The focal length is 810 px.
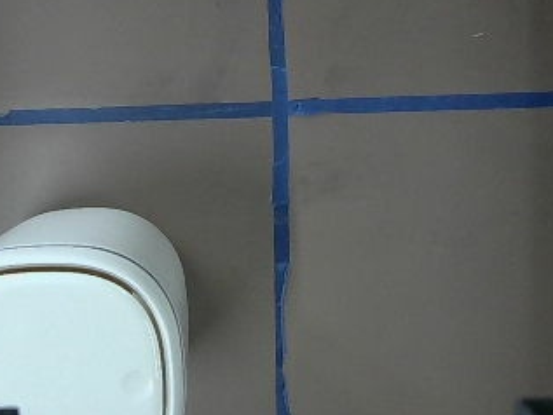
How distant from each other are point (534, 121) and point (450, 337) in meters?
0.150

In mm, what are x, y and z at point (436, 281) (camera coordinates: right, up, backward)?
(103, -47, -541)

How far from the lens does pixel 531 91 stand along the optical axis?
1.692 ft

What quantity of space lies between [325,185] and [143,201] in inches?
4.62

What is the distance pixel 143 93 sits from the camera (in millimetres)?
504

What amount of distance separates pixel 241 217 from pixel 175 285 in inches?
3.10

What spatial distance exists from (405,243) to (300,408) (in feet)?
0.431

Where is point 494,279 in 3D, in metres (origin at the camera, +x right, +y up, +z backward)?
(0.140, -0.046, -0.542)

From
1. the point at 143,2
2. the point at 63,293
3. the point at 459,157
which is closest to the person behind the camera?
the point at 63,293

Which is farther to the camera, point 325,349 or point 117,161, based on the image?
point 325,349

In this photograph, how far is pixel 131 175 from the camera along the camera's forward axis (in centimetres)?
51.5

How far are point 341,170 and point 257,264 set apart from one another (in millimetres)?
82

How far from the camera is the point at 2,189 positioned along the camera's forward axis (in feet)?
1.681

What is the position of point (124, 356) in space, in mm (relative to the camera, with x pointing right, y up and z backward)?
(-74, -72, -396)

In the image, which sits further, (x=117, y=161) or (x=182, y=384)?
(x=117, y=161)

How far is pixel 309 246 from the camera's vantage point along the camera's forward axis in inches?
20.93

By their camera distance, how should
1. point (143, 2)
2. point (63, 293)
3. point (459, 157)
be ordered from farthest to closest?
point (459, 157), point (143, 2), point (63, 293)

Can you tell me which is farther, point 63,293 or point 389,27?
point 389,27

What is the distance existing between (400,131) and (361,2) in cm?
8.5

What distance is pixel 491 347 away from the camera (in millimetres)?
553

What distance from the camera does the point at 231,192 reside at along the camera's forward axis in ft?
1.709

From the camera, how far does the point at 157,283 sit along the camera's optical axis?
404 mm

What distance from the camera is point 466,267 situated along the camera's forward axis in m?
0.540
